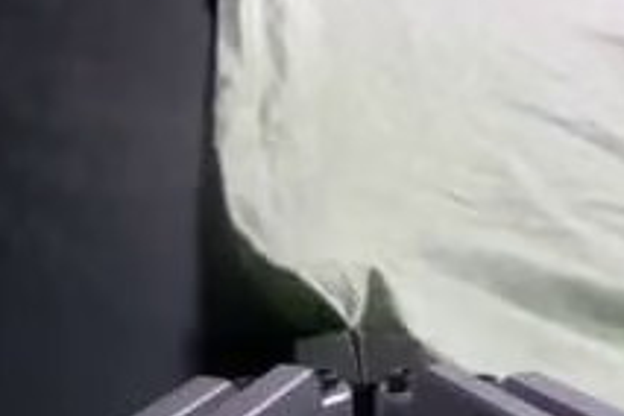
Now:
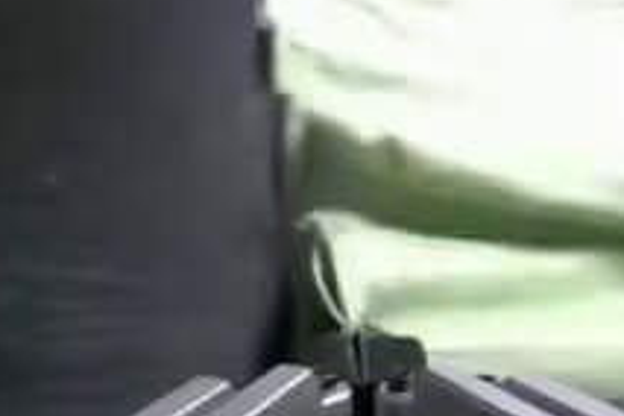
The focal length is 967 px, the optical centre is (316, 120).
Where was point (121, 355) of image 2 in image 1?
[94, 124]
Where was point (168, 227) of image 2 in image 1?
[129, 42]
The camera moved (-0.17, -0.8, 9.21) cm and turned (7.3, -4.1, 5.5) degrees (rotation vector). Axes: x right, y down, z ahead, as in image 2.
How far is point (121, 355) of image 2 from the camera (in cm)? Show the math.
In image 1: (94, 124)
Lens distortion: small
Without the rotation = (94, 124) rotated by (-7.3, 4.1, -5.5) degrees = (171, 265)
Disparity in y = 265 - 355 = -90 px
Pixels from centre = 265 - 120 = 145 px
Depth = (focal length × move down - pixels from centre × move ahead) / disparity = (967 × (-0.8) - 145 × 9.21) / (-90) = (-773.6 - 1335.45) / (-90) = -2109.05 / (-90) = 23.4 cm
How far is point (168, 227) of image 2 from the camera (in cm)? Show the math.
In image 1: (129, 42)
Lens distortion: small
Without the rotation = (129, 42) rotated by (-7.3, 4.1, -5.5) degrees = (199, 180)
Disparity in y = 180 - 227 = -47 px
Pixels from centre = 180 - 120 = 60 px
Depth = (focal length × move down - pixels from centre × move ahead) / disparity = (967 × (-0.8) - 60 × 9.21) / (-47) = (-773.6 - 552.6) / (-47) = -1326.2 / (-47) = 28.2 cm
